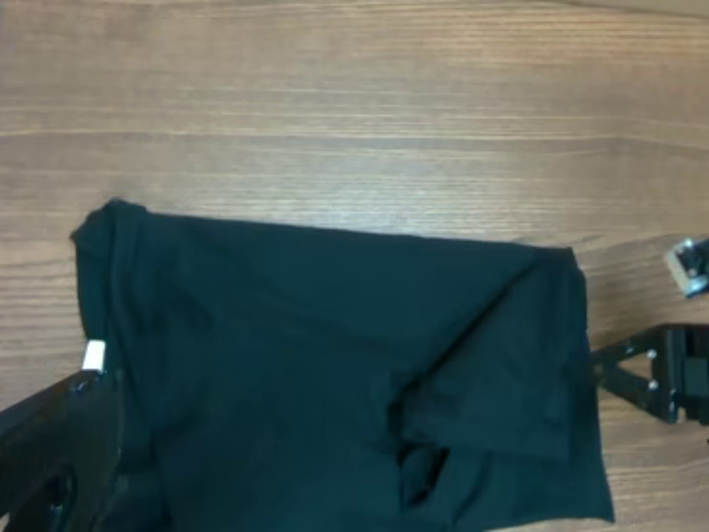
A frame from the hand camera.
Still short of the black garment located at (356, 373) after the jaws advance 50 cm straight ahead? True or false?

False.

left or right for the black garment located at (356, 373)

Left.

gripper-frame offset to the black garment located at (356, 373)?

Left 5.1 cm, down 27.7 cm and forward 30.6 cm.

